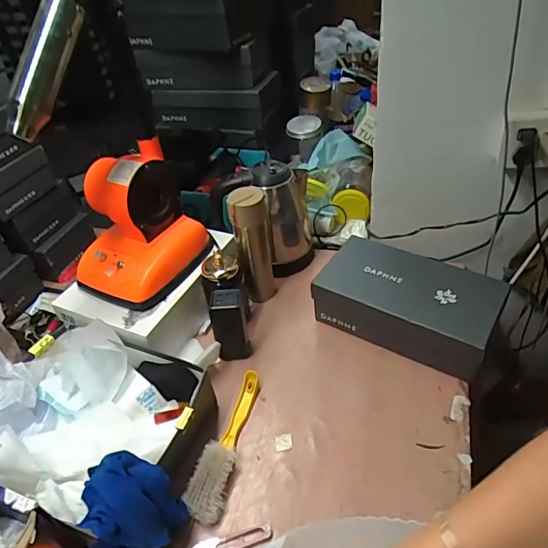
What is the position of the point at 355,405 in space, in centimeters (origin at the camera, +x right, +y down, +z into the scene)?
(13.3, 21.4, 71.7)

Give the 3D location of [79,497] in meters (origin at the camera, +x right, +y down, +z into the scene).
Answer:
(-0.247, 0.284, 0.561)

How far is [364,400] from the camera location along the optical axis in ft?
2.365

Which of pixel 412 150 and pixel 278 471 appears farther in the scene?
pixel 412 150

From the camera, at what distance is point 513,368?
0.967 m

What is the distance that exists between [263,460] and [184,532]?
0.144 m

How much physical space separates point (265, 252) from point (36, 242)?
509mm

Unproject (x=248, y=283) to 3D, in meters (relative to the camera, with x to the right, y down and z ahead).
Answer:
(-0.052, 0.019, 0.892)

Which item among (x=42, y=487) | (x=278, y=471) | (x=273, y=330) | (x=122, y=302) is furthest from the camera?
(x=273, y=330)

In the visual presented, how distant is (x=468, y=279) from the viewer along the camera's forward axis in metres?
0.747

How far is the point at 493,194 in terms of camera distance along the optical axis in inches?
31.07

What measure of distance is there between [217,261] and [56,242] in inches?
17.83

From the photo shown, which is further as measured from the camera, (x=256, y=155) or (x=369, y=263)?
(x=256, y=155)

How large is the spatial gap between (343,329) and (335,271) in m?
0.116

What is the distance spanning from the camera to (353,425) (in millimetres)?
693

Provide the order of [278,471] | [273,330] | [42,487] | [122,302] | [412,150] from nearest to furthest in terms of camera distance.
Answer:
[42,487]
[278,471]
[122,302]
[273,330]
[412,150]

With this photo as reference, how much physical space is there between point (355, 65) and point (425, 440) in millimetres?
1334

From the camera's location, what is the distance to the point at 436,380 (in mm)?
727

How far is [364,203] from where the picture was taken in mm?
998

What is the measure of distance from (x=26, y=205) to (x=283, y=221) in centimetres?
53.9

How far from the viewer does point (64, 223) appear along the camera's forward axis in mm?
1016

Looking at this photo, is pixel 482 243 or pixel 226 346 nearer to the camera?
pixel 226 346

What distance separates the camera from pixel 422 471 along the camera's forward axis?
0.620 metres
